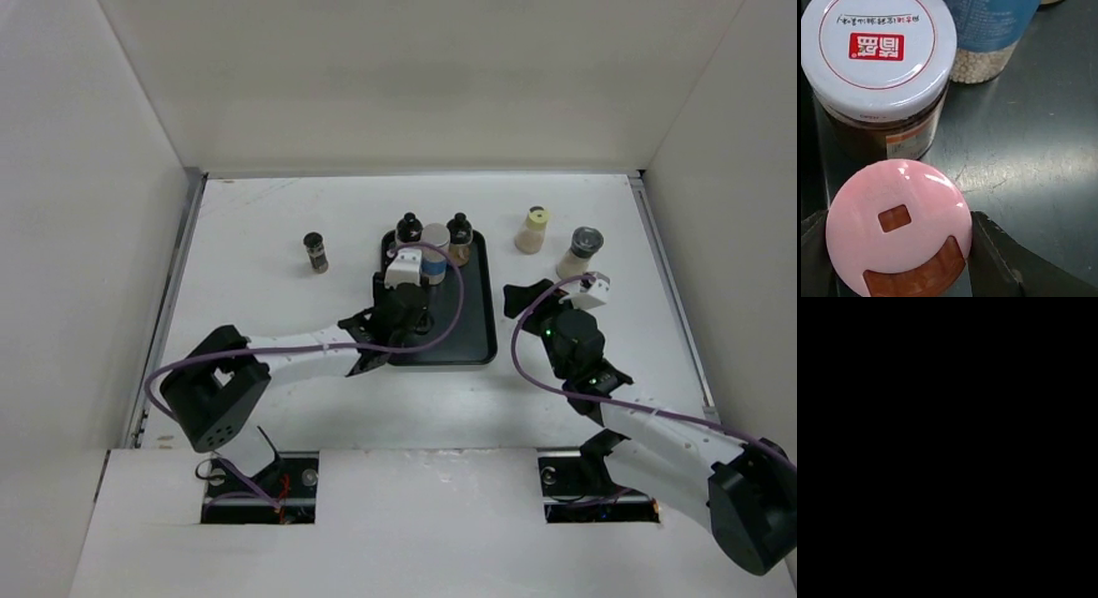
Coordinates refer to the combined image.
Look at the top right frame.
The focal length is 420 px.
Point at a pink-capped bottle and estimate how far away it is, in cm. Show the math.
Location: (897, 223)
Opposite edges: (826, 233), (971, 233)
Size in the image = 971 - 826 = 145 px
Real size ≈ 4.5 cm
Depth = focal length * real size / size in the image = 420 * 4.5 / 145 = 13.0 cm
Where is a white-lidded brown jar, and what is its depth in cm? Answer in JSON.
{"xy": [876, 45], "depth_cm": 15.9}
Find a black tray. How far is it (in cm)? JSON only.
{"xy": [1082, 191], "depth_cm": 24.8}
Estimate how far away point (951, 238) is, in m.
0.131
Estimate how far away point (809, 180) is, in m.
0.229
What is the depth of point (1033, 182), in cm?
24.8
